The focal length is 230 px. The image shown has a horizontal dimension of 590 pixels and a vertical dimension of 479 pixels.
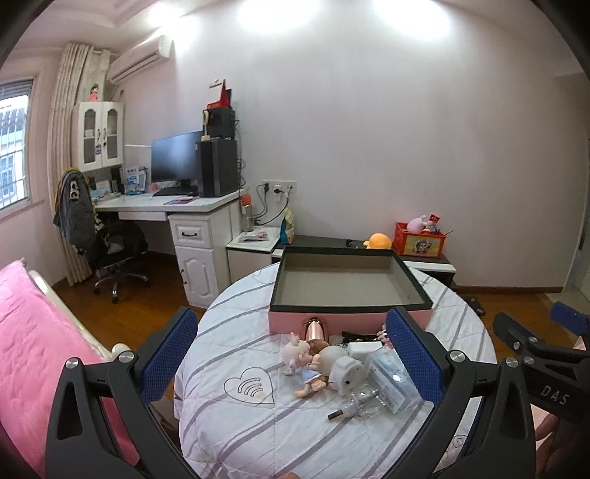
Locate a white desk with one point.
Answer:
[173, 209]

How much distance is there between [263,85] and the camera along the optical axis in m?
1.34

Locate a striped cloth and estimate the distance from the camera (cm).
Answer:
[229, 416], 20.8 cm

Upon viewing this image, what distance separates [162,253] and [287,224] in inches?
57.06

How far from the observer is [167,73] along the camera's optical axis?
1405 mm

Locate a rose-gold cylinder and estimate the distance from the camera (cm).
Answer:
(315,328), 31.8 cm

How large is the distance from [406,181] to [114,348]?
1.75 metres

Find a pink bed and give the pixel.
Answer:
(33,353)

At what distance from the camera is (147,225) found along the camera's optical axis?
1.99 metres

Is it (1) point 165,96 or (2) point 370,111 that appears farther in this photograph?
(1) point 165,96

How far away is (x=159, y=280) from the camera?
1.74m

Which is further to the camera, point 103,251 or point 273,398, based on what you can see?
point 103,251

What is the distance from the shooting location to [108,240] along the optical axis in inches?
52.20

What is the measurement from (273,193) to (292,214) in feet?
0.67

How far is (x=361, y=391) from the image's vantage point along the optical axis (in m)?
0.23

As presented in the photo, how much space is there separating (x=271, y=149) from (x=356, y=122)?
621 mm

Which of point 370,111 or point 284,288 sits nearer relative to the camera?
point 284,288

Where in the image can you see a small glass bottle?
(356, 405)

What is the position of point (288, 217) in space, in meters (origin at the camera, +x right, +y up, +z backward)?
(-0.010, 0.161, -1.484)

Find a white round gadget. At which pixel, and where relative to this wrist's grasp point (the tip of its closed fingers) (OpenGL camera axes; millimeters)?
(346,370), offset (68, -118, -102)

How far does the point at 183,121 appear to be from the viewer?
154.8 centimetres

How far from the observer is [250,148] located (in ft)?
5.02

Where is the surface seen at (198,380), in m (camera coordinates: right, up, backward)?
(-0.127, -0.192, -0.255)
